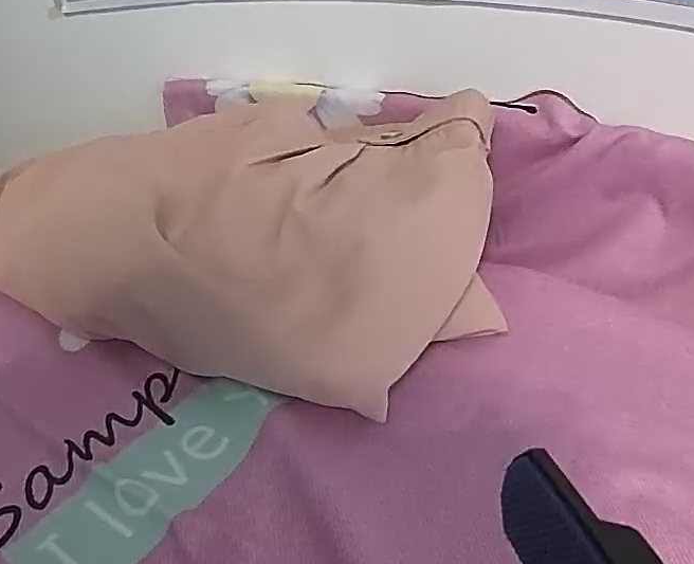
Prompt: As seen in the photo, which lies farther from the camera: point column 535, row 70 or point column 172, row 419? Tell me briefly.
Response: Point column 535, row 70 is deeper.

Prompt: As seen in the photo, which lies farther from the camera: point column 586, row 553 or point column 309, row 106? Tell me briefly.
Response: Point column 309, row 106 is deeper.

Prompt: As seen in the photo, which lies farther from the camera: point column 367, row 186 or point column 637, row 516? Tell me briefly.
Response: Point column 367, row 186 is deeper.

Prompt: What's the distance from my viewpoint to point column 559, row 131? Tell me briefly.
Response: That's 36.6 centimeters.

